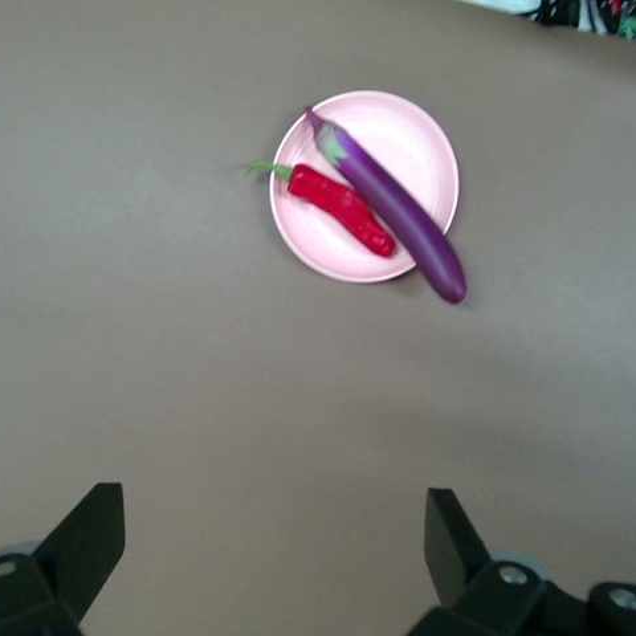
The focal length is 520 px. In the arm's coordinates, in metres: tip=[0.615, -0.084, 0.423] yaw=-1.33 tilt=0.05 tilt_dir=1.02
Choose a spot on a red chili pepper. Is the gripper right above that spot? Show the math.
Red chili pepper: pixel (325, 192)
Going straight down, the gripper lands at: (312, 358)
Error right in the picture ≈ 0.017 m
Error up in the picture ≈ 0.178 m
Picture right, in the arm's axes = (cos(yaw), sin(yaw)) = (cos(-1.33), sin(-1.33)) = (0.238, -0.971)
Picture up, in the arm's axes = (-sin(yaw), cos(yaw)) = (0.971, 0.238)
Move = error right · picture right + error up · picture up = 0.017 · (0.238, -0.971) + 0.178 · (0.971, 0.238) = (0.177, 0.026) m
New position = tip + move = (0.615, -0.084) + (0.177, 0.026) = (0.792, -0.058) m
Length of the move = √(0.177² + 0.026²) = 0.179 m
Lined up (within 0.02 m)? 0.179 ≥ 0.02, so no
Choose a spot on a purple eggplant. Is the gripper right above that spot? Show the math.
Purple eggplant: pixel (396, 206)
Going straight down, the gripper lands at: (312, 358)
Error right in the picture ≈ 0.089 m
Error up in the picture ≈ 0.159 m
Picture right, in the arm's axes = (cos(yaw), sin(yaw)) = (cos(-1.33), sin(-1.33)) = (0.238, -0.971)
Picture up, in the arm's axes = (-sin(yaw), cos(yaw)) = (0.971, 0.238)
Move = error right · picture right + error up · picture up = 0.089 · (0.238, -0.971) + 0.159 · (0.971, 0.238) = (0.176, -0.049) m
New position = tip + move = (0.615, -0.084) + (0.176, -0.049) = (0.791, -0.133) m
Length of the move = √(0.176² + (-0.049)²) = 0.183 m
Lined up (within 0.02 m)? 0.183 ≥ 0.02, so no
